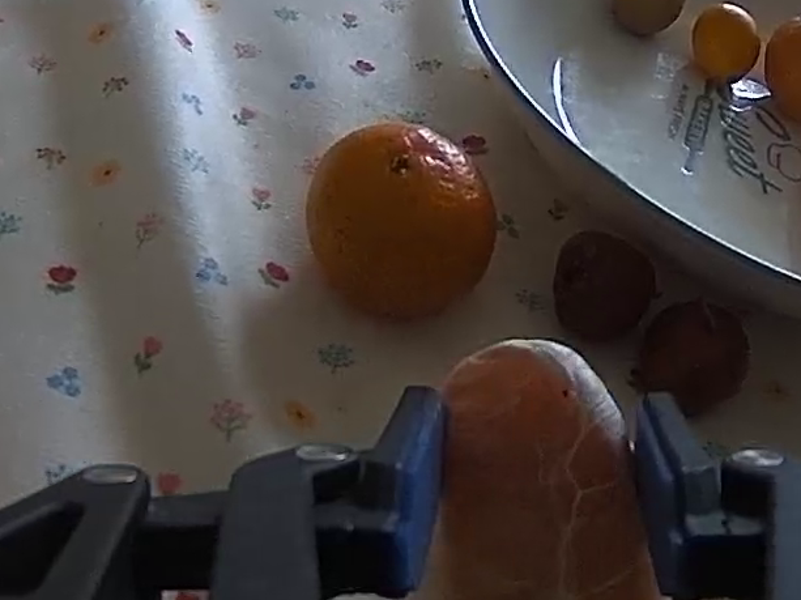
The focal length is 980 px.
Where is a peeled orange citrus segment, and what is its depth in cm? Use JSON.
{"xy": [546, 527], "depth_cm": 12.2}
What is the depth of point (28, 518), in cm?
8.1
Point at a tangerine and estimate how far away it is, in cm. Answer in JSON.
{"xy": [401, 218], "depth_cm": 20.2}
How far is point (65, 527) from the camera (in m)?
0.083
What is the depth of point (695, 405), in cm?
22.0
